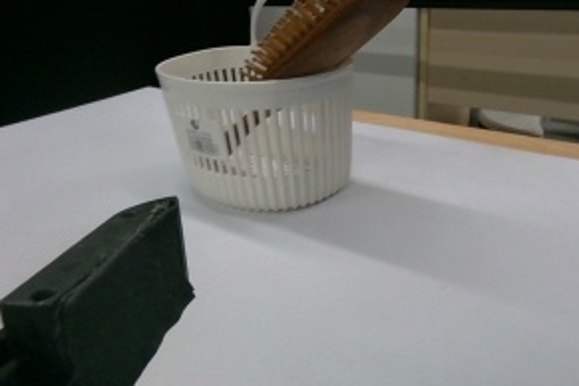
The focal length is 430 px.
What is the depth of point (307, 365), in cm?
19.9
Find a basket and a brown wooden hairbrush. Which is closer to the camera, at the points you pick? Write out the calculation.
Basket: pixel (261, 130), depth ≈ 29.2 cm
Brown wooden hairbrush: pixel (339, 14), depth ≈ 24.4 cm
Comparison: 24.4 < 29.2
Closer to the camera: brown wooden hairbrush
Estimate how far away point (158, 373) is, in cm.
19.8
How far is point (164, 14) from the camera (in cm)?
154.4
